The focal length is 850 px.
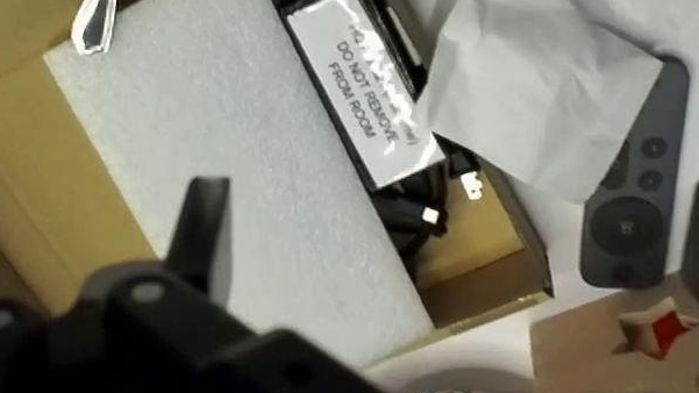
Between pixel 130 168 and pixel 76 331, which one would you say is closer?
pixel 76 331

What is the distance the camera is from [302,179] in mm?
442

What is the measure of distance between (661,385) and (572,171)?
115 millimetres

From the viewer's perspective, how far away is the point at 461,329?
49.2cm

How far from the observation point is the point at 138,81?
0.416 metres

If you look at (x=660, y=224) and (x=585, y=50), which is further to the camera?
(x=660, y=224)

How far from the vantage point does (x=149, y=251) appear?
0.454 meters

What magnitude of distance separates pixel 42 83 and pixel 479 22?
21.6 centimetres

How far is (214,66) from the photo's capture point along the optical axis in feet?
1.372

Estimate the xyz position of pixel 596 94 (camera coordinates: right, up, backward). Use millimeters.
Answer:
(119, 50, -420)

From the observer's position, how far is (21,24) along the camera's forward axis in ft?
1.308

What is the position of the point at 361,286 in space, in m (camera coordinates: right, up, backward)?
(0.006, -0.048, -0.465)

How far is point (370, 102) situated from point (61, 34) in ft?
0.518

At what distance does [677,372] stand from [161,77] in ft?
0.974

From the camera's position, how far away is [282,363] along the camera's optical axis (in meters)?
0.095

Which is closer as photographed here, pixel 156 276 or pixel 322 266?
pixel 156 276

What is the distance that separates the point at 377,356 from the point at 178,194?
5.61 inches

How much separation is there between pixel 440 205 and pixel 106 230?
0.180 m

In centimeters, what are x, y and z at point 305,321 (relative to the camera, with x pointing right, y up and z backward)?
(-2.4, -6.7, -46.7)

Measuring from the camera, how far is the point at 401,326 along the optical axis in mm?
476

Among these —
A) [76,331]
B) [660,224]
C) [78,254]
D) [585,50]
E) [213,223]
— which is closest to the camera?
[76,331]

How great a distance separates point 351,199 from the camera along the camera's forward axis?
45.0 cm

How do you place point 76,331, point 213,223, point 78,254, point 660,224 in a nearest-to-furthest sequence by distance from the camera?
point 76,331
point 213,223
point 78,254
point 660,224
